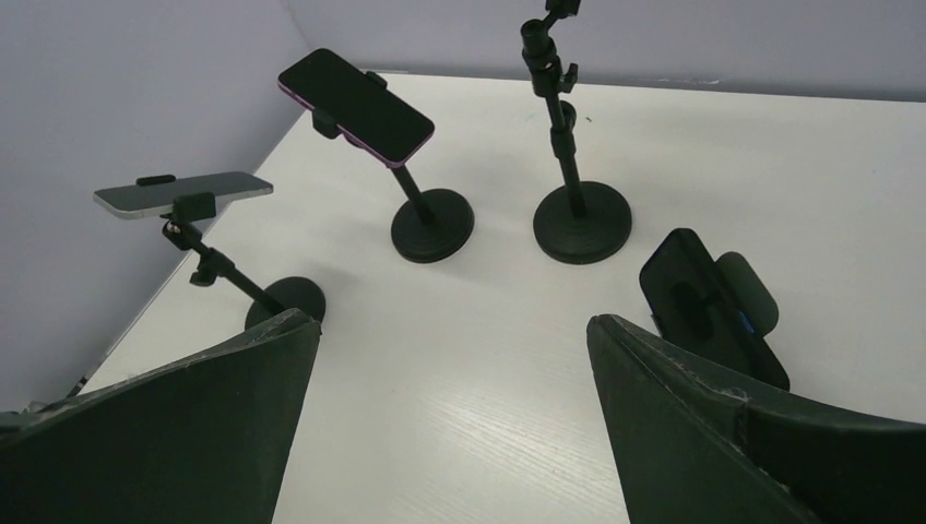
the black phone at pixel (710, 306) sideways correction = Right 190 mm
tool tip to the black phone at pixel (710, 306) along axis = 118 mm
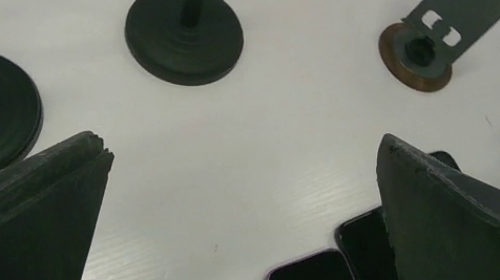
the tall clamp stand at pixel (186, 26) sideways correction = Left 60 mm
tool tip to the tall clamp stand at pixel (186, 26) along axis = 230 mm
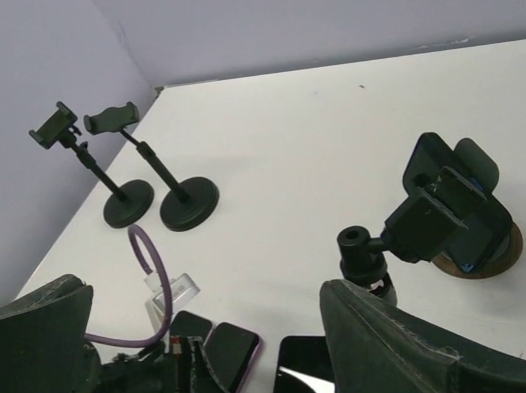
the purple-edged phone at pixel (232, 345) sideways correction = Right 29 mm
tool tip to the purple-edged phone at pixel (232, 345) along axis = 153 mm
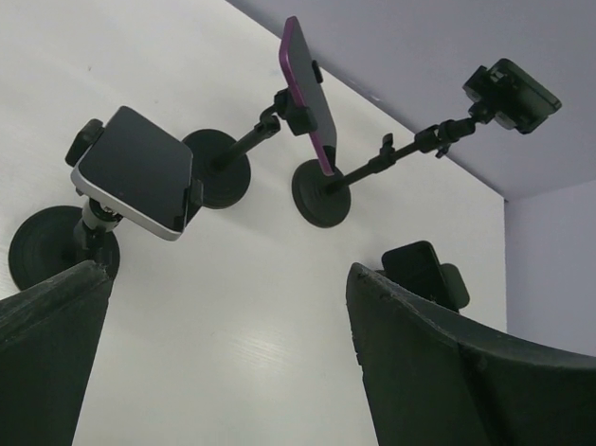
the dark phone at pixel (513, 95) sideways correction = Right 280 mm
tool tip to the dark phone at pixel (513, 95) along axis = 281 mm
